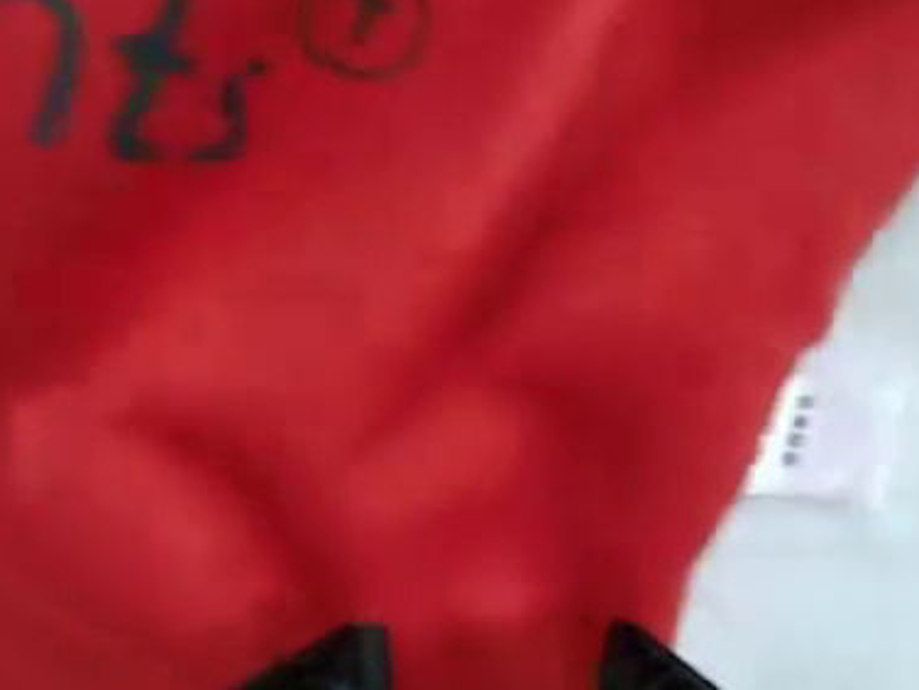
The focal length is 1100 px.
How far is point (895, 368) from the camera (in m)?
0.120
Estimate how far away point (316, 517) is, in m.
0.133
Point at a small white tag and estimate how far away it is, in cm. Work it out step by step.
Position in the image: (829, 441)
Endpoints: (813, 499), (852, 355)
Apparent size = √((852 - 813)² + (499 - 355)²) = 149 px
Actual size ≈ 1.6 cm
Depth = focal length · actual size / apparent size = 1100 · 1.6 / 149 = 11.8 cm
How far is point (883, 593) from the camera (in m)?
0.127
